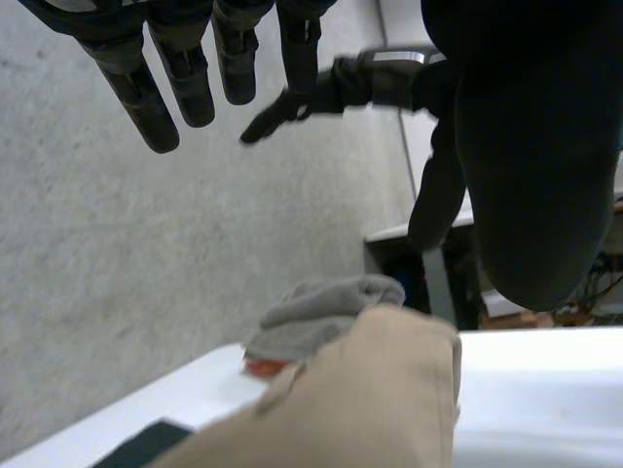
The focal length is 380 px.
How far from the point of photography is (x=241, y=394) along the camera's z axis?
1.837 feet

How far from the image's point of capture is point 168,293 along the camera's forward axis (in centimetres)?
77.9

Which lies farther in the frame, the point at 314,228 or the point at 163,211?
the point at 314,228

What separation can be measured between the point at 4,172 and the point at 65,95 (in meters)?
0.18

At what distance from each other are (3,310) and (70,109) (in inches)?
13.68

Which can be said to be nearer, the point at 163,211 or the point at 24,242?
the point at 24,242

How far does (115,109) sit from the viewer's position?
0.73m

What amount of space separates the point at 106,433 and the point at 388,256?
60.75 inches

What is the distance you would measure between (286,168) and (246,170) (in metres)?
0.22

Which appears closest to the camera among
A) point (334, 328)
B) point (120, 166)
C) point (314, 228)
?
point (334, 328)

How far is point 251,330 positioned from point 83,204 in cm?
50.3

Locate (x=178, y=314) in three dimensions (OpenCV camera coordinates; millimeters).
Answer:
(-278, 160, 791)

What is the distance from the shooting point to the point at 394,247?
189.8cm

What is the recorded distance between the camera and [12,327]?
1.760 feet

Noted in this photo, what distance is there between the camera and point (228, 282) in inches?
36.91

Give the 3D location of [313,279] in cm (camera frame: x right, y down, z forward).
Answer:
(0.5, 14.3, 130.8)

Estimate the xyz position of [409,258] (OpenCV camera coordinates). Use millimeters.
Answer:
(469, 104, 1851)

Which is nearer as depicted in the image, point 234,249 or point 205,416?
point 205,416

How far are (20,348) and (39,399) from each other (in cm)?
8.0

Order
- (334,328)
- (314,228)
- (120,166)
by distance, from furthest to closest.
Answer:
(314,228) → (120,166) → (334,328)

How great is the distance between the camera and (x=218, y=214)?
94.1cm

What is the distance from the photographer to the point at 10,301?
1.768 ft

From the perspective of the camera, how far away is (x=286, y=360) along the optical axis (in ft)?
1.74
